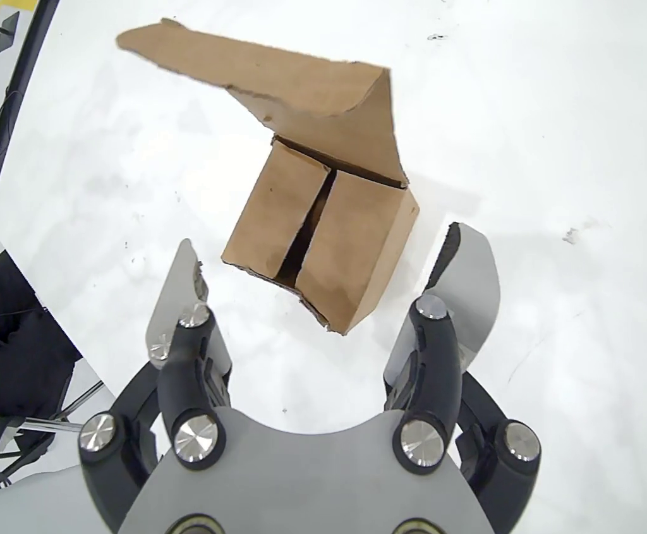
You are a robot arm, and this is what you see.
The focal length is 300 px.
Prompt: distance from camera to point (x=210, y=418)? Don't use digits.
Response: Six centimetres.

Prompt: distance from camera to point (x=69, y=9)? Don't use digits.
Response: Thirty-seven centimetres.

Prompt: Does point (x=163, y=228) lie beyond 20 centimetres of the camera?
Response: Yes.

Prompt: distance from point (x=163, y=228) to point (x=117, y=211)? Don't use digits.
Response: Eight centimetres.

